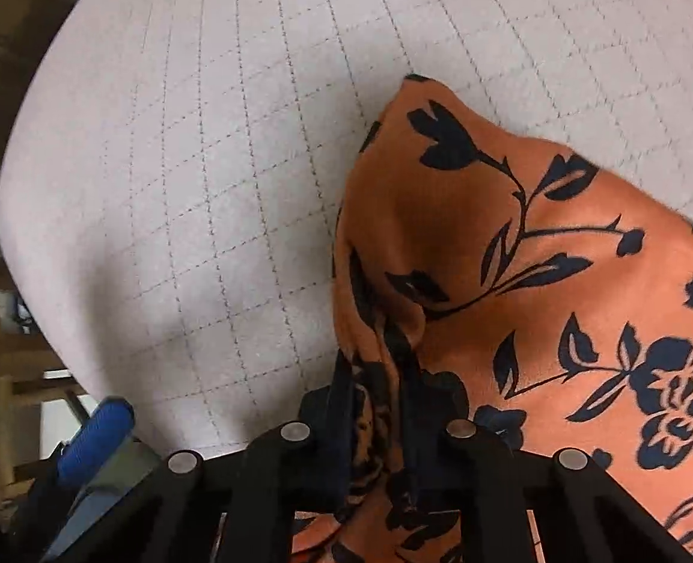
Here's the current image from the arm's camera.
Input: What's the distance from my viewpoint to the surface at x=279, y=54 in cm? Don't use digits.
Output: seventeen centimetres
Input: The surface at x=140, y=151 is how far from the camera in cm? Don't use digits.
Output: twenty centimetres
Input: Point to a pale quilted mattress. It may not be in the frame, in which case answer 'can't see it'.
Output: x=256, y=140
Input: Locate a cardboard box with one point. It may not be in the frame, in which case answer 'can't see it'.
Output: can't see it
